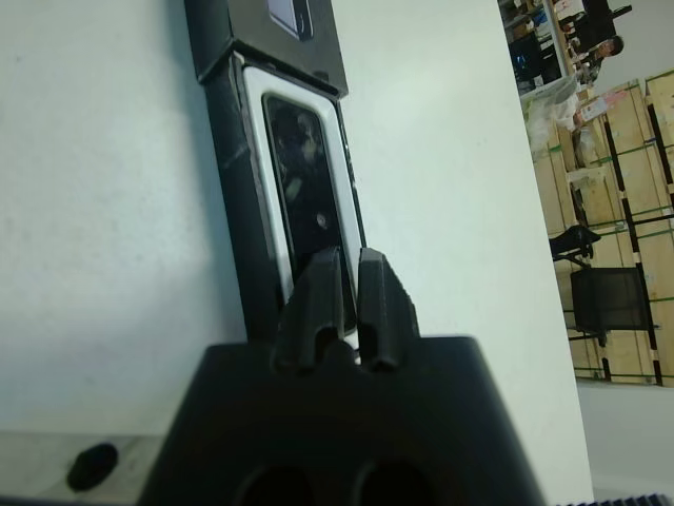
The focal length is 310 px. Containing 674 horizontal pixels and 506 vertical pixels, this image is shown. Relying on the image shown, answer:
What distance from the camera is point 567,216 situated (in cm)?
213.9

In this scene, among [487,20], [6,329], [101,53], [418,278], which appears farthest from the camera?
[487,20]

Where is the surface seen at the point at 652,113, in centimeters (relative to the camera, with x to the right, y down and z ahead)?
(217.3, -112.2, 214.9)

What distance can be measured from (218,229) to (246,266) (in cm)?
1.7

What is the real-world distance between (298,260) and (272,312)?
0.018m

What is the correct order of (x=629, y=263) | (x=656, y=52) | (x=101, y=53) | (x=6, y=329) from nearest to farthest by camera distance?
(x=6, y=329)
(x=101, y=53)
(x=629, y=263)
(x=656, y=52)

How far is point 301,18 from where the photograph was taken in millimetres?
114

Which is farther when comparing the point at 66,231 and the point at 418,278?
the point at 418,278

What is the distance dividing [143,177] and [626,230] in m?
2.742

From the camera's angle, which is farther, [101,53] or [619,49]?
[619,49]

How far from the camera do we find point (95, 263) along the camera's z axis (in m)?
0.078

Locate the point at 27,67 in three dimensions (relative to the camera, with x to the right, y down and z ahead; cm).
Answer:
(-7.9, -5.0, 7.3)

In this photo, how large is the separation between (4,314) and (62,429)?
2.8 centimetres

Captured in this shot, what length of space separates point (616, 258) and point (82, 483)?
2773mm

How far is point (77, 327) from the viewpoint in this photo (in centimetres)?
7.4

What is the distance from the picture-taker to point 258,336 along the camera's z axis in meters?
0.100

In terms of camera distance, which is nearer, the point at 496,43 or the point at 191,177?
the point at 191,177

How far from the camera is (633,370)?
2030 mm

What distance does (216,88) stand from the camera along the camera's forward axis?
10.2cm

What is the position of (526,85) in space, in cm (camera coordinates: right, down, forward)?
(190.8, -197.8, 332.5)

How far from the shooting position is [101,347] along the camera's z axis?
0.251 feet

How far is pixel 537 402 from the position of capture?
340mm

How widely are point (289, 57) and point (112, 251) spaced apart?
0.274ft
